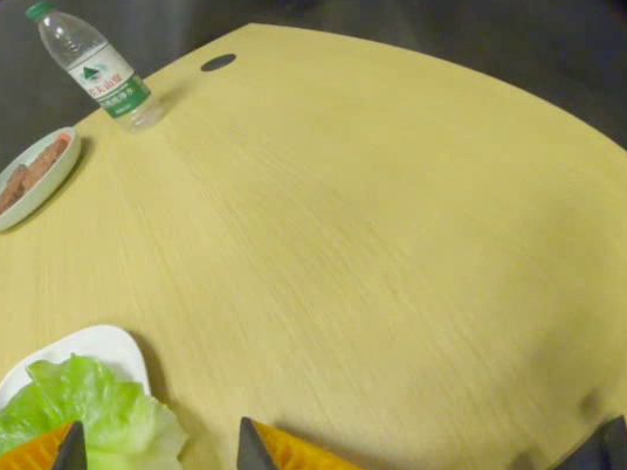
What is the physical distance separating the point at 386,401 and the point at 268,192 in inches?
7.14

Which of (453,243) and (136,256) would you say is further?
(136,256)

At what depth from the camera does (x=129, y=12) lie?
545 millimetres

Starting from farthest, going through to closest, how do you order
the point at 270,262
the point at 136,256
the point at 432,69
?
the point at 432,69
the point at 136,256
the point at 270,262

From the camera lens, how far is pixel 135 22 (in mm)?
563

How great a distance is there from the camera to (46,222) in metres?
0.35

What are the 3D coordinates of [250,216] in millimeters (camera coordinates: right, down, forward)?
(-42, -14, 262)

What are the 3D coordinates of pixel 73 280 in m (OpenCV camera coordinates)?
(-0.197, 0.041, 0.271)

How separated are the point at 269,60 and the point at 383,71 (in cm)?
18.1

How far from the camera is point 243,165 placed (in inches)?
12.16

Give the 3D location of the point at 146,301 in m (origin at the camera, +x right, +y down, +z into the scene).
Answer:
(-0.109, 0.050, 0.231)

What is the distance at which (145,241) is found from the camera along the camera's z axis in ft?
0.91

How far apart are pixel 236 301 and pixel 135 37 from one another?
0.66 meters

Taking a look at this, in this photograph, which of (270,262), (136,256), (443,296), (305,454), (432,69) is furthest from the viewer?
(432,69)

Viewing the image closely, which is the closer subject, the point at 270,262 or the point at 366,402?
the point at 366,402

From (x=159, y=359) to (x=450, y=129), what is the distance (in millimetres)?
274

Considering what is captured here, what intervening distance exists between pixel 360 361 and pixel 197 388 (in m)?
0.09

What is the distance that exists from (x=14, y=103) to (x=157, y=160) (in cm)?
49.2

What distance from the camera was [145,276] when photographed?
0.815 feet

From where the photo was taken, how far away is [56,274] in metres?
0.28

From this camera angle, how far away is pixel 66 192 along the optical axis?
38.7 centimetres

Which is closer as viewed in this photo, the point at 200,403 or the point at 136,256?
the point at 200,403

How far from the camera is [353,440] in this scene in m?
0.14
